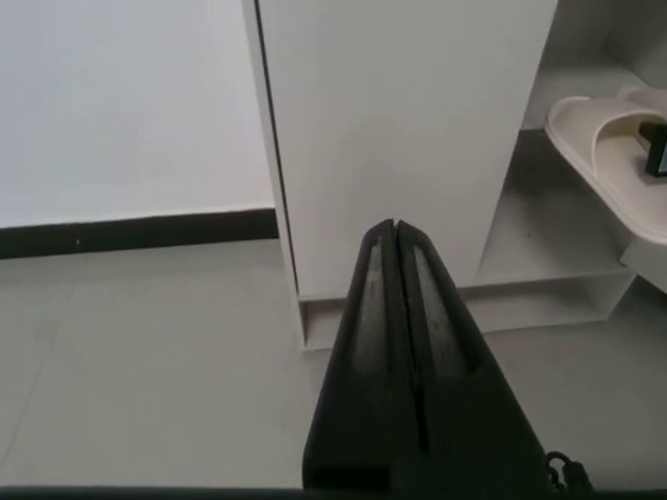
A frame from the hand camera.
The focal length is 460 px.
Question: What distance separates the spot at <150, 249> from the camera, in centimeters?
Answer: approx. 72.0 centimetres

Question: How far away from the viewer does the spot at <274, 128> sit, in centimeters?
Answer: approx. 36.5 centimetres

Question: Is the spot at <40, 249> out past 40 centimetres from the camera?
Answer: yes

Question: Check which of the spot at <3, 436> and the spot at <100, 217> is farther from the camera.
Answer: the spot at <100, 217>

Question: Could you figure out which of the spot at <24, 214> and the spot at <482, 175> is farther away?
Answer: the spot at <24, 214>

